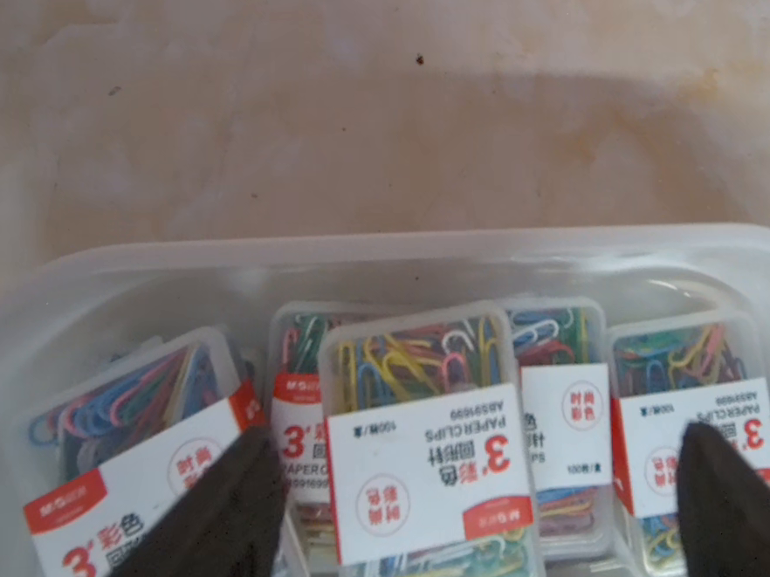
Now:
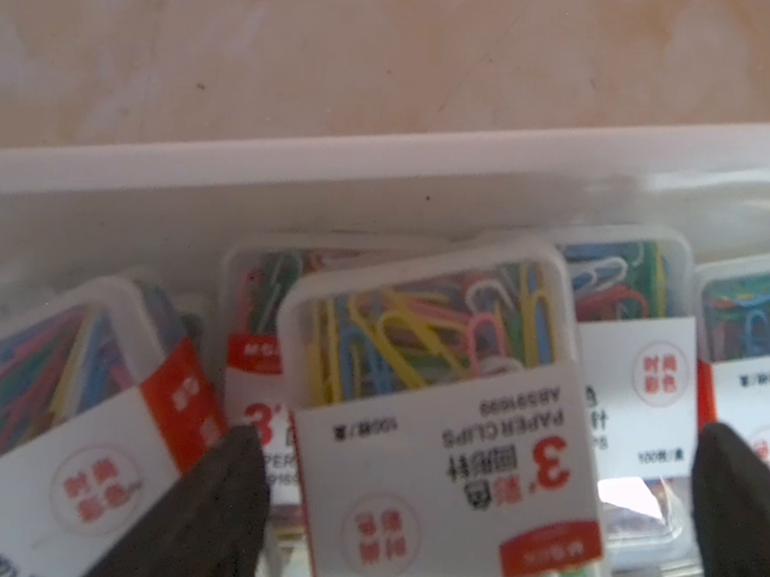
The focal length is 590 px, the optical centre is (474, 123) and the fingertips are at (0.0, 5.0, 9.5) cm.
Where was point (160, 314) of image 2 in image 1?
[235, 356]
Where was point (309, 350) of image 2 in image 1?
[336, 379]
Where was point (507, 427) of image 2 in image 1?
[468, 428]
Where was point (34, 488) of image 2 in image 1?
[157, 467]
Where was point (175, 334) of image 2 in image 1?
[243, 371]
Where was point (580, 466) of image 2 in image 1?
[518, 456]
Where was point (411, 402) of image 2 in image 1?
[404, 410]
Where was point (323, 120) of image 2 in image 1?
[342, 221]
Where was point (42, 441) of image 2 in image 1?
[162, 436]
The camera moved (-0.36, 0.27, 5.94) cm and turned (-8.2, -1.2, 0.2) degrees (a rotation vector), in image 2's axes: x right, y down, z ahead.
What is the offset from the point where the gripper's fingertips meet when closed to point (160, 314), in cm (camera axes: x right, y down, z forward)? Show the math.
Match in image 1: (235, 356)
Lens distortion: small
With the camera's turn undone = (235, 356) rotated by (8.2, 1.2, -0.2) degrees = (260, 262)
Shift in x = 260 − 160 = 100 px
Pixels from centre = 260 − 474 = -214 px
Depth = (focal length × move right − pixels from centre × move ahead) ÷ shift = (590 × (-0.36) − (-214) × 5.94) ÷ 100 = (-212.4 − (-1271.16)) ÷ 100 = 1058.76 ÷ 100 = 10.6 cm
Right of the camera ≈ -5.7 cm
Down from the camera ≈ 3.2 cm
Offset = (right, down, depth) − fingertips = (-5.7, 3.2, 10.6) − (0.0, 5.0, 9.5) = (-5.7, -1.8, 1.1) cm
Between the fingers? no
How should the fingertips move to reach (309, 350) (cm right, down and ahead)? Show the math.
Match in image 1: (336, 379)
Lens distortion: small, but non-square pixels can throw off triangulation
Estimated depth ≈ 10.3 cm
Right of the camera ≈ -2.9 cm
Down from the camera ≈ 3.7 cm
Offset = (right, down, depth) − fingertips = (-2.9, 3.7, 10.3) − (0.0, 5.0, 9.5) = (-2.9, -1.3, 0.8) cm
Between the fingers? maybe
